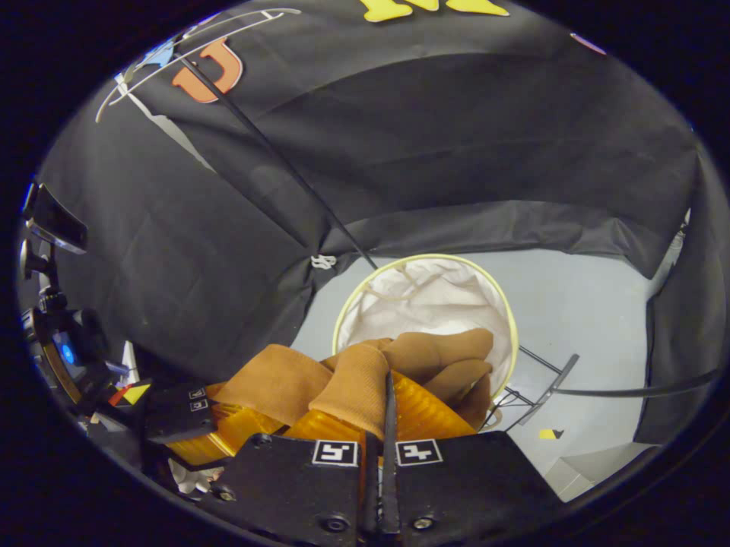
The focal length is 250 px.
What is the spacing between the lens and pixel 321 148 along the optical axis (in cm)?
64.7

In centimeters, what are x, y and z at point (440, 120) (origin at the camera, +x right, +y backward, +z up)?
(18.1, -47.6, 43.5)

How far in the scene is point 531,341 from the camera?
1.878 ft

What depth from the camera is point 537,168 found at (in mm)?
515

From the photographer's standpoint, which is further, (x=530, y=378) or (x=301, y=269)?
(x=301, y=269)

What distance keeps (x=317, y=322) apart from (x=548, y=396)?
920 mm

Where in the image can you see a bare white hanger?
(193, 45)

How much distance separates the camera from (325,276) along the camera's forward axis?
113.5 cm

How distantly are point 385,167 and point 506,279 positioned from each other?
57.4cm

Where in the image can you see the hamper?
[440, 292]

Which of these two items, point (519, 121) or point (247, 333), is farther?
point (247, 333)

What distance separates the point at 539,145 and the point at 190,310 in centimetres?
148.7

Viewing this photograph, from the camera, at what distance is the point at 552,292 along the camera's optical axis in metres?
0.607

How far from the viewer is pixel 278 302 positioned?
1176 millimetres

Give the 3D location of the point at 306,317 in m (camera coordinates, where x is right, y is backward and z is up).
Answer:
(-0.271, -1.079, -0.229)

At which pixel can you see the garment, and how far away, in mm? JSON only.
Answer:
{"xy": [360, 372], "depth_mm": 125}

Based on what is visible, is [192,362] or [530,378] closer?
[530,378]

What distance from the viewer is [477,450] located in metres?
0.056

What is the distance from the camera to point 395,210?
35.27 inches

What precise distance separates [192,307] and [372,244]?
0.919m
